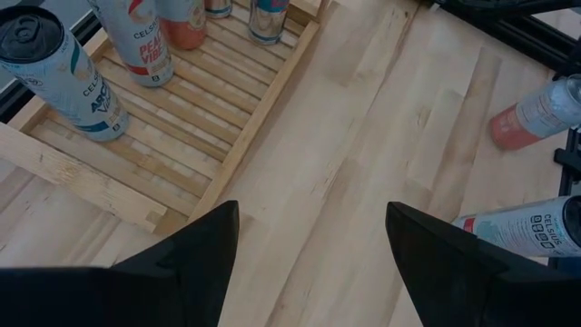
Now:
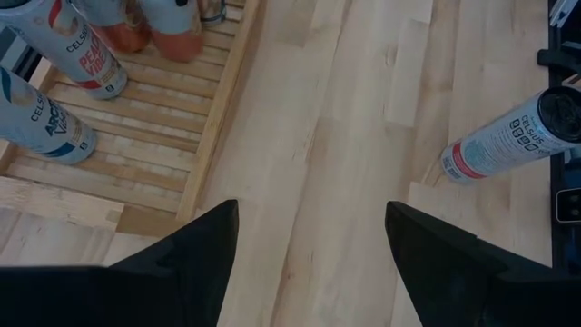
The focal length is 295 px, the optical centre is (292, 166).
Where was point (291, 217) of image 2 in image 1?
[298, 249]
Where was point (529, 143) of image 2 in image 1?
[547, 241]
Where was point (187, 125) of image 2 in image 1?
[219, 133]
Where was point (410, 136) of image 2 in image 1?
[426, 198]
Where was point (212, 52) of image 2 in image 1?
[260, 69]
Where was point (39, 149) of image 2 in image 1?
[77, 121]
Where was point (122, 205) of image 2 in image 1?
[164, 209]
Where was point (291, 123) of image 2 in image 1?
[318, 156]
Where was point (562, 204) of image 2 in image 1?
hidden
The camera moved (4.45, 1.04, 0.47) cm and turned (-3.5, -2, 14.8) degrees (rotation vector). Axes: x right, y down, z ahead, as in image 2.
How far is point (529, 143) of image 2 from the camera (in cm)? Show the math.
Match in image 1: (547, 241)
Lens distortion: small
Without the rotation = (547, 241) rotated by (3.5, 2, -14.8) degrees = (572, 154)
Parallax in x = 572 - 529 = 43 px
Pixels from centre = 572 - 292 = 280 px
Depth = (focal length · move right - pixels from centre · move ahead) / parallax = (295 · 4.45 - 280 · 0.47) / 43 = (1312.75 - 131.6) / 43 = 1181.15 / 43 = 27.5 cm
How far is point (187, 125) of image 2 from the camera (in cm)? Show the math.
Match in image 1: (219, 133)
Lens distortion: small
Without the rotation = (219, 133) rotated by (3.5, 2, -14.8) degrees = (221, 134)
Parallax in x = 221 - 187 = 34 px
Pixels from centre = 221 - 292 = -71 px
Depth = (focal length · move right - pixels from centre · move ahead) / parallax = (295 · 4.45 - (-71) · 0.47) / 34 = (1312.75 - (-33.37)) / 34 = 1346.12 / 34 = 39.6 cm
